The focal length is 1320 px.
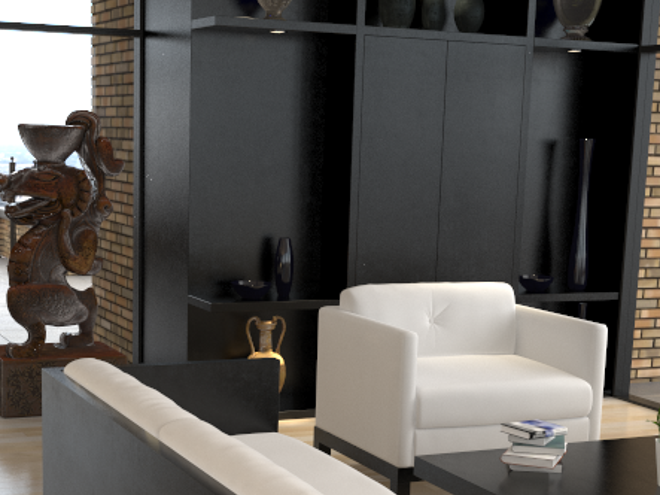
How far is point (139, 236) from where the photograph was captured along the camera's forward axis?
774 cm

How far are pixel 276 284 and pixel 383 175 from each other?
81cm

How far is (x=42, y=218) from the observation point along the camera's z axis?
6.98m

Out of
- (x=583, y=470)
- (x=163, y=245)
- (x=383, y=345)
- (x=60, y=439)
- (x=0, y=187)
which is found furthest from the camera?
(x=163, y=245)

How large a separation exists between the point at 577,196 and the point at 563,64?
2.55 ft

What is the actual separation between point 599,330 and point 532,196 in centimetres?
241

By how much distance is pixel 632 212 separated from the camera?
25.6 feet

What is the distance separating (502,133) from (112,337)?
2.55 meters

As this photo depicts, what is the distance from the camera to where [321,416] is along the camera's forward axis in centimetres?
589

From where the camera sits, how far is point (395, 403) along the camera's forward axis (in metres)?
5.25

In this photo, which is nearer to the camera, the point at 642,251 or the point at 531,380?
the point at 531,380

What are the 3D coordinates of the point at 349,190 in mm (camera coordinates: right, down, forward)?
(101, -296, 7020)

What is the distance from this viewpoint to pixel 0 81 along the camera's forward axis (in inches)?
290

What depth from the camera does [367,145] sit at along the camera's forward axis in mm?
7024

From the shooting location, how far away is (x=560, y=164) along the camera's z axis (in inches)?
314

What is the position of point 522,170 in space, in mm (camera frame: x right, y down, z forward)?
(1072, -420, 7459)

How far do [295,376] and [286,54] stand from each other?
1.75 meters

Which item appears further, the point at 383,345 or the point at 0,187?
the point at 0,187

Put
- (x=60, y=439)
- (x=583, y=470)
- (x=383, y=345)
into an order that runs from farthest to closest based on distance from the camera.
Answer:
(x=383, y=345), (x=583, y=470), (x=60, y=439)

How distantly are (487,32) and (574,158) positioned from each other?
96 cm

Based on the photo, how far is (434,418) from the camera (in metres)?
5.26

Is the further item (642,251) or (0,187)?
(642,251)

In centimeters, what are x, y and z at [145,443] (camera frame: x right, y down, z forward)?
(-45, 48, 320)
